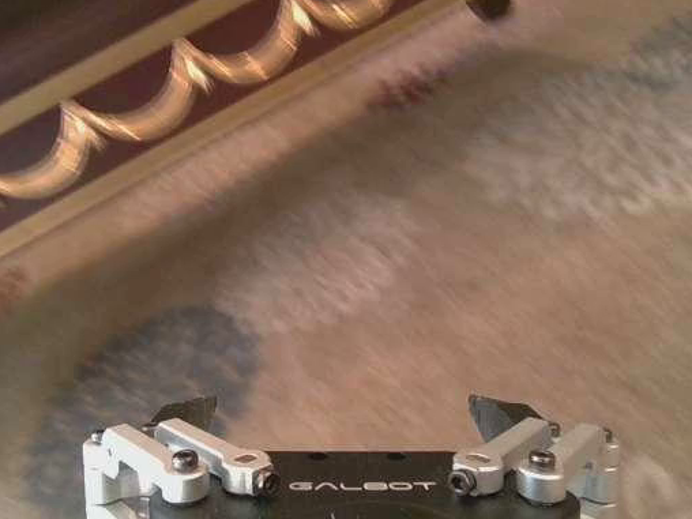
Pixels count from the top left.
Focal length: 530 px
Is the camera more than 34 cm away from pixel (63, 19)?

yes

